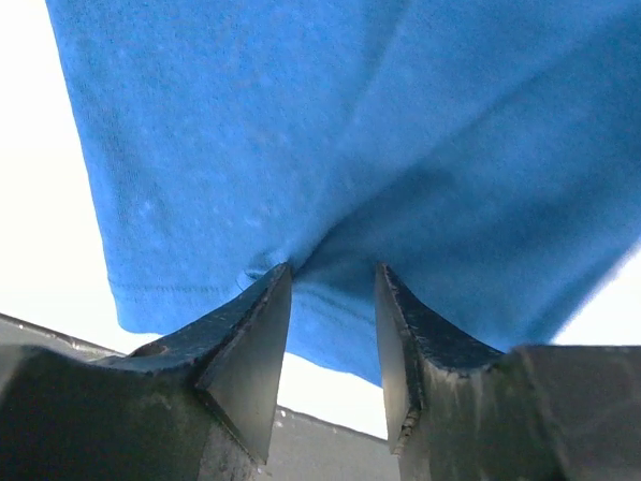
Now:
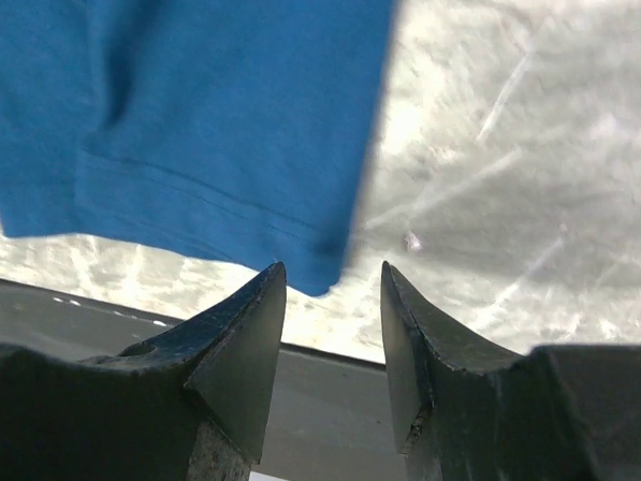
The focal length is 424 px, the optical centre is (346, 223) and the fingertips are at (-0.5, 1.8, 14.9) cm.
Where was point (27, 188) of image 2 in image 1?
[161, 291]
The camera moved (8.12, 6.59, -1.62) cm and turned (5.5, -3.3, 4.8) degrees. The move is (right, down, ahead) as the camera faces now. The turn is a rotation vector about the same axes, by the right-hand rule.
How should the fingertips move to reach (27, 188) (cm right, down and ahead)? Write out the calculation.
Same point in image 1: (161, 291)
Lens distortion: small
Without the rotation = (161, 291) rotated by (-5.5, 3.3, -4.8) degrees = (194, 346)
Shift in x = 194 - 27 = 167 px
Pixels from centre = 194 - 346 = -152 px
Depth = (focal length * move right - pixels from centre * move ahead) / shift = (424 * 8.12 - (-152) * (-1.62)) / 167 = (3442.88 - 246.24) / 167 = 3196.64 / 167 = 19.1 cm
Right of the camera: about -14.6 cm
Down from the camera: about -1.6 cm
Offset = (right, down, depth) - fingertips = (-14.6, -1.6, 19.1) - (-0.5, 1.8, 14.9) = (-14.1, -3.4, 4.2) cm
Would closing now pinch that exact spot? no
